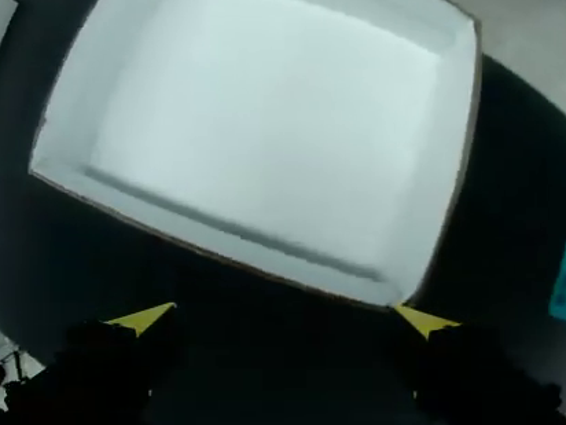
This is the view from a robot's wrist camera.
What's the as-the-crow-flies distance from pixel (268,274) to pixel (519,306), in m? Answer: About 0.397 metres.
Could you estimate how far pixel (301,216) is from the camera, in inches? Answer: About 11.8 inches.
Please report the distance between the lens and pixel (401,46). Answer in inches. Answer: About 11.2 inches.
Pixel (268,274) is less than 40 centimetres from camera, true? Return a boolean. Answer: True
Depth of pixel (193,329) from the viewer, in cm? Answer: About 31.5 centimetres.
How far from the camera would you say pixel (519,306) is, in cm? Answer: About 31.4 centimetres.
